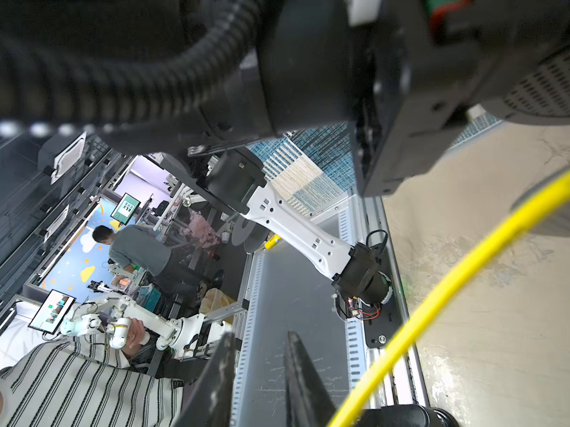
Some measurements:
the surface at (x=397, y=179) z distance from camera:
9.0 cm
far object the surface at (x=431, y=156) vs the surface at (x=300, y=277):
the surface at (x=300, y=277)
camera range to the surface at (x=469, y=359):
37.1 cm
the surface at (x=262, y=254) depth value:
93.1 cm
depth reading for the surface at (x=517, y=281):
37.9 cm
